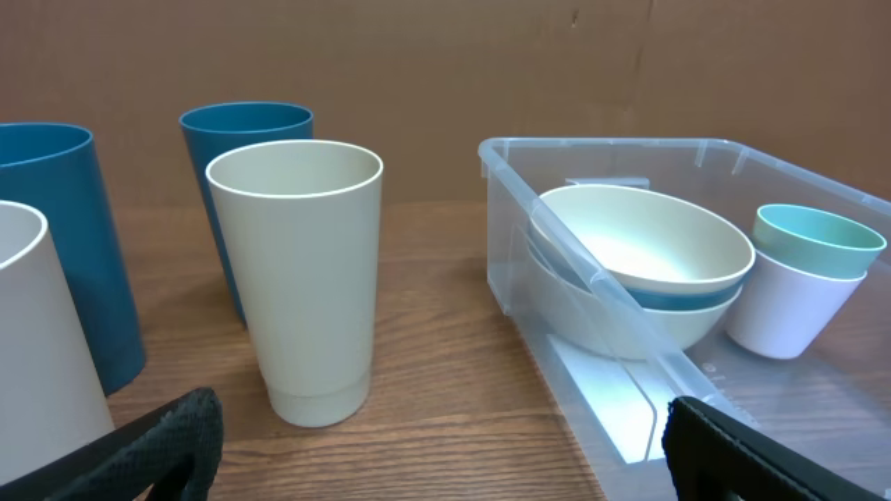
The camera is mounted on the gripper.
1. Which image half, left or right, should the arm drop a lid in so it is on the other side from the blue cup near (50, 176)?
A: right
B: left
A: right
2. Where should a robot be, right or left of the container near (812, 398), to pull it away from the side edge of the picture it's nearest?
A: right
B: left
B: left
